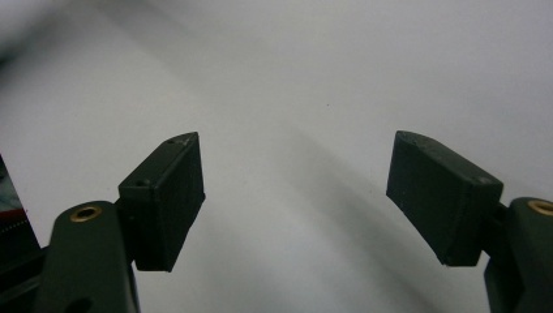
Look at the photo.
Tell me the distance between point (170,281) and point (77,142). Answer in mm. Answer: 143
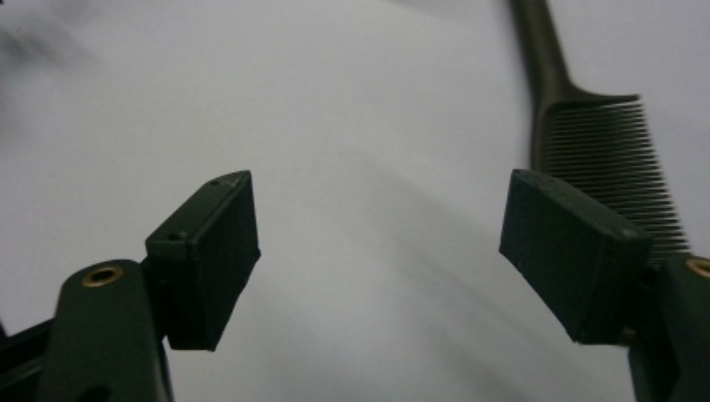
Tell me the distance between point (481,374) and point (81,374). Answer in mm. Answer: 127
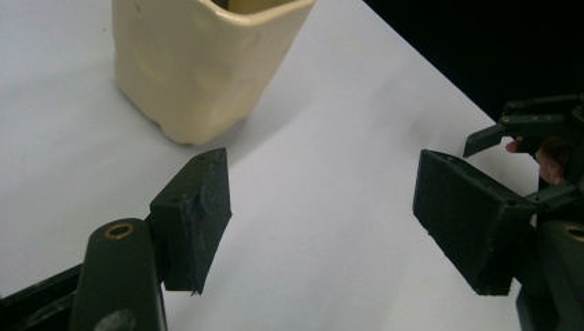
Tell me the distance between point (138,181) and point (252,233). Answer in mm. Answer: 80
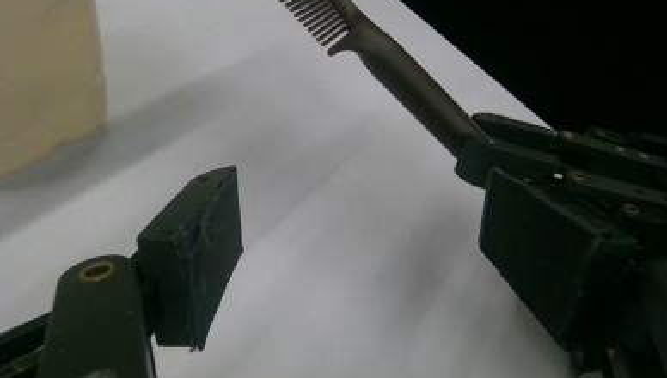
Tell me the distance between point (85,217) and point (145,126). Answer in mm. Answer: 65
